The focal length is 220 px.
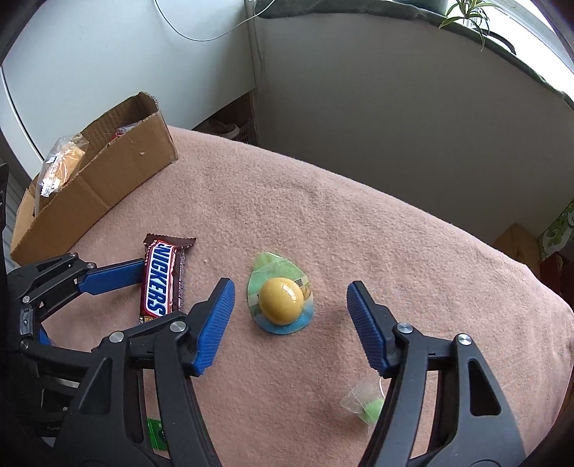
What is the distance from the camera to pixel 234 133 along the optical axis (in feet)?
2.183

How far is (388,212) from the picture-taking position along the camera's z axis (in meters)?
0.160

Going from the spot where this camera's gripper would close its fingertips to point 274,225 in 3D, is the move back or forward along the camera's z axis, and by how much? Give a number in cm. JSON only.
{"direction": "forward", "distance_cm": 3.1}

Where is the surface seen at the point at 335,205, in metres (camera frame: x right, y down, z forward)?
(0.036, -0.017, 0.166)

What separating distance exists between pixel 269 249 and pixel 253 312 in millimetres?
44

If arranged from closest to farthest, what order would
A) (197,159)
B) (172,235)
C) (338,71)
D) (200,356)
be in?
(200,356) → (172,235) → (197,159) → (338,71)

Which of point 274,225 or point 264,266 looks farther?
point 274,225

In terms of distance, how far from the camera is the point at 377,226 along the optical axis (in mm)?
154

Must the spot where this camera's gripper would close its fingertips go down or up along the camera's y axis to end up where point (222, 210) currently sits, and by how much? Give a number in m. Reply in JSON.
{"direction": "up", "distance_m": 0.050}

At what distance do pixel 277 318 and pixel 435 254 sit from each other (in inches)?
4.78

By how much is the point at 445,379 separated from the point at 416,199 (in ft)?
2.214

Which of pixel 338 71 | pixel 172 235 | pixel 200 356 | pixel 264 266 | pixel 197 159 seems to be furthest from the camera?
pixel 338 71

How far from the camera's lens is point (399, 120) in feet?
1.530

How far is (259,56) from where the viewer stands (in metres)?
0.517

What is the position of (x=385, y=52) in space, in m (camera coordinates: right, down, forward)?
(0.220, -0.398, 0.349)

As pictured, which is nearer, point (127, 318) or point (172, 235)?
point (127, 318)

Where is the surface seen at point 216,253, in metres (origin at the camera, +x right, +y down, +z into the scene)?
(-0.051, 0.018, 0.150)

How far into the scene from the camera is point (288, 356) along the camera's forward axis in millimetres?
110

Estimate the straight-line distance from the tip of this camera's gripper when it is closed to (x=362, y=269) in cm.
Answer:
4.8

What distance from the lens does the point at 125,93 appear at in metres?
0.289

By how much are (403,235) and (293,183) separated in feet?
0.319

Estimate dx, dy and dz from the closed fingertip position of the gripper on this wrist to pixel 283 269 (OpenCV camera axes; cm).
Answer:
(-0.4, -1.0, 0.7)

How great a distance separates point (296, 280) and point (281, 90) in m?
0.640

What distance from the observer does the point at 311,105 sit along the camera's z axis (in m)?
0.578

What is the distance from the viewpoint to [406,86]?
38.8 cm

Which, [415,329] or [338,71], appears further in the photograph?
[338,71]
